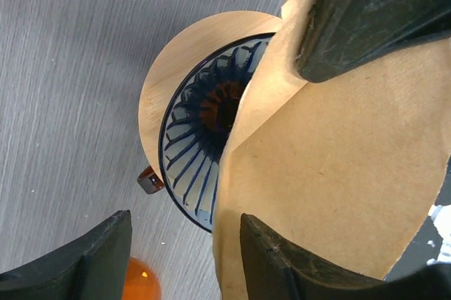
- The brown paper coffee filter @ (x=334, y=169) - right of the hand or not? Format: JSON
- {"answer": true}
